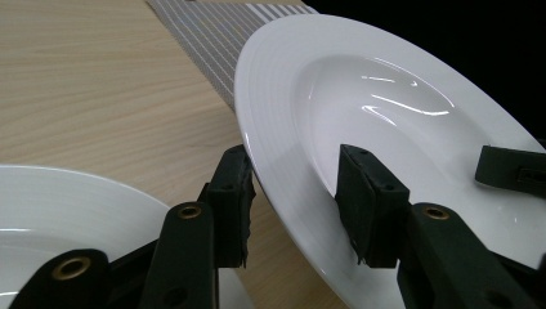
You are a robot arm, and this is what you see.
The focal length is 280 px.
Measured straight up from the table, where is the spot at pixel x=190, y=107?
0.0 inches

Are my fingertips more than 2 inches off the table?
yep

